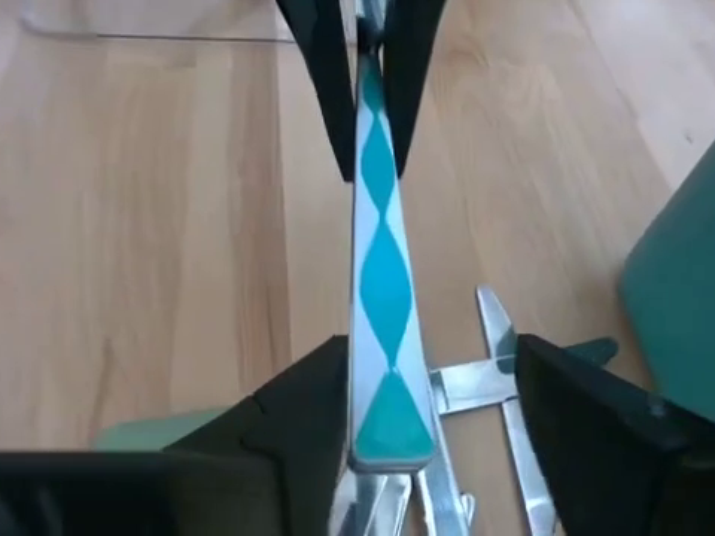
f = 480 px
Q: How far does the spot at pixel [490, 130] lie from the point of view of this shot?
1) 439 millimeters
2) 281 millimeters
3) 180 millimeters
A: 2
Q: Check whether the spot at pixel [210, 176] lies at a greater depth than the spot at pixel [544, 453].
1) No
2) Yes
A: 2
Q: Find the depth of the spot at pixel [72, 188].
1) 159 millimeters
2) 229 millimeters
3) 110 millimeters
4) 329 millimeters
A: 2
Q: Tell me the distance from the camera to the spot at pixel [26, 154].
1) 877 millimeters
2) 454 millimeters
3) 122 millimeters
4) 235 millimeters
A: 4
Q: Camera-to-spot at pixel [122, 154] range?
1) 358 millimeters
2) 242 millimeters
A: 2
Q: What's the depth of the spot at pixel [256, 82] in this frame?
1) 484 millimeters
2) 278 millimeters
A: 2
